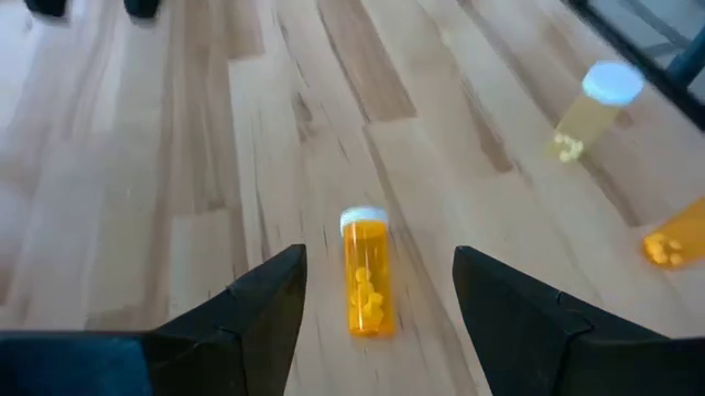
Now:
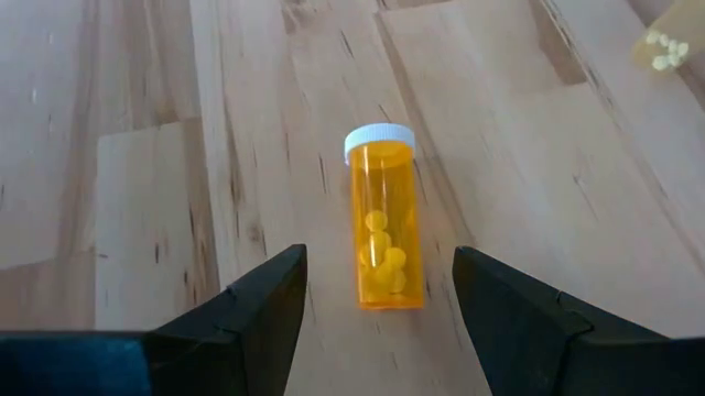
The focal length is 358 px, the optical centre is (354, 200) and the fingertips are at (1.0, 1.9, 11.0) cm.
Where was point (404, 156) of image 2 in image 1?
[381, 228]
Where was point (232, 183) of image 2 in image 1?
[263, 253]
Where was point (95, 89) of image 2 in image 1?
[169, 184]
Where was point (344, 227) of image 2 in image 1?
[340, 280]
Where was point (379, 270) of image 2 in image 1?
[364, 308]
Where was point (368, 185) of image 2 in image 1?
[355, 250]
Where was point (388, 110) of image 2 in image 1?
[371, 196]
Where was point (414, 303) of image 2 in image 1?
[390, 332]
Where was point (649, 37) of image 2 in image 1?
[557, 138]
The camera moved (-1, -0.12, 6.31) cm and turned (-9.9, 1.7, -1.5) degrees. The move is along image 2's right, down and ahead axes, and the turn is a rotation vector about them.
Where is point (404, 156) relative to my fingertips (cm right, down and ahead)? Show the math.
Match in image 1: (381, 228)
Lens distortion: small
Without the rotation = (381, 228) rotated by (9.9, -1.7, 1.5) degrees = (370, 167)
Parallax in x = 370 - 404 = -34 px
Pixels from centre = 370 - 354 = 16 px
Depth = (focal length × move right - pixels from centre × move ahead) / parallax = (358 × (-1) - 16 × 6.31) / (-34) = (-358 - 100.96) / (-34) = -458.96 / (-34) = 13.5 cm
Right of the camera = (x - centre x) × depth / focal length = (404 - 354) × 13.5 / 358 = 1.9 cm
Down from the camera = (y - centre y) × depth / focal length = (156 - 200) × 13.5 / 358 = -1.7 cm
Offset = (right, down, depth) - fingertips = (1.9, -1.7, 13.5) - (1.0, 1.9, 11.0) = (0.9, -3.6, 2.5) cm
If I closed now, would that point be between the fingertips? no
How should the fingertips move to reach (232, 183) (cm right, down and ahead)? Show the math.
Match in image 1: (263, 253)
Lens distortion: small
Without the rotation = (263, 253) rotated by (9.9, -1.7, 1.5) degrees = (252, 188)
Parallax in x = 252 - 232 = 20 px
Pixels from centre = 252 - 354 = -102 px
Depth = (focal length × move right - pixels from centre × move ahead) / parallax = (358 × (-1) - (-102) × 6.31) / 20 = (-358 - (-643.62)) / 20 = 285.62 / 20 = 14.3 cm
Right of the camera = (x - centre x) × depth / focal length = (232 - 354) × 14.3 / 358 = -4.9 cm
Down from the camera = (y - centre y) × depth / focal length = (183 - 200) × 14.3 / 358 = -0.7 cm
Offset = (right, down, depth) - fingertips = (-4.9, -0.7, 14.3) - (1.0, 1.9, 11.0) = (-5.9, -2.6, 3.3) cm
If I closed now, would that point be between the fingertips? no
